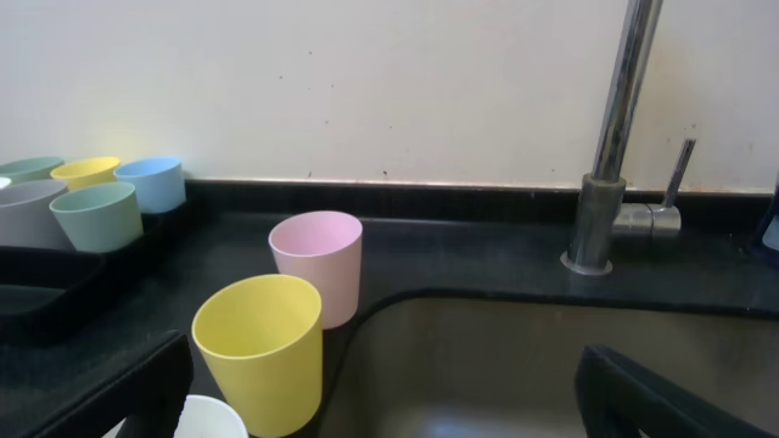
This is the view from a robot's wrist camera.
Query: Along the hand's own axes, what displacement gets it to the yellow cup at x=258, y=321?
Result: left: 9.1 centimeters; down: 11.1 centimeters; forward: 13.5 centimeters
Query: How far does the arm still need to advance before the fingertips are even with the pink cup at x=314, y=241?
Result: 23.0 centimeters
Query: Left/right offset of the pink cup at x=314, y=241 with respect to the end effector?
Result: left: 6.9 centimeters
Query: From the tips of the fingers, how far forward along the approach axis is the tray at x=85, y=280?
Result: 21.1 centimeters
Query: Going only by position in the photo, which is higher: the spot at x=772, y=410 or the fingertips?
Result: the fingertips
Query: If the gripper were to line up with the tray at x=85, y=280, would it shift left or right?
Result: left
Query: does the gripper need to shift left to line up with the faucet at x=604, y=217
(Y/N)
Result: N
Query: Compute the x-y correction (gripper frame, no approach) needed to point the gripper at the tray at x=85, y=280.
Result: left: 27.3 centimeters; down: 13.5 centimeters
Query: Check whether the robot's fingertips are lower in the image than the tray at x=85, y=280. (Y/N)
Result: Y
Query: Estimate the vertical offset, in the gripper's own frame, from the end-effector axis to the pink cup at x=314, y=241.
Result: down: 10.4 centimeters
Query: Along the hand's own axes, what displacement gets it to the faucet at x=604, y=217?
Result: right: 20.3 centimeters; down: 10.0 centimeters; forward: 27.3 centimeters
